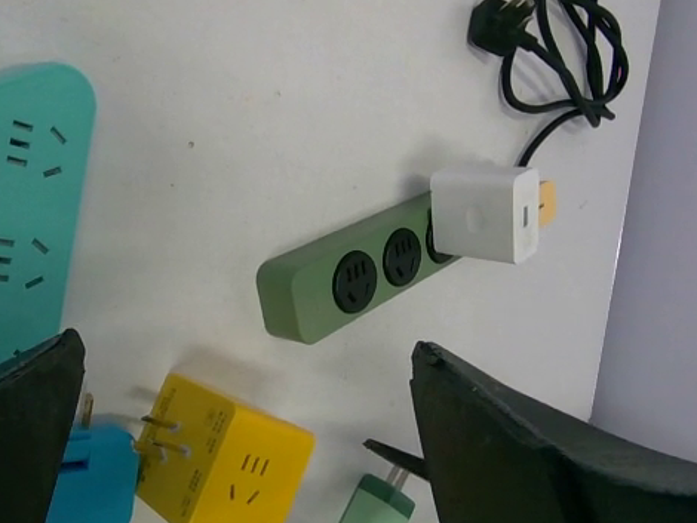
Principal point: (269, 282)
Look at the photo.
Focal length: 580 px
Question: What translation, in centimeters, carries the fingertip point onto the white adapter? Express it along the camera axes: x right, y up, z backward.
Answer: (13.2, 6.3, -19.1)

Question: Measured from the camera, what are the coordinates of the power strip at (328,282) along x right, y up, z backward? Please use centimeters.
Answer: (3.3, 0.0, -32.4)

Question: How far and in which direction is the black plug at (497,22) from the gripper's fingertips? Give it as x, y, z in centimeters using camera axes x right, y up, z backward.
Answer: (16.9, 20.3, -26.2)

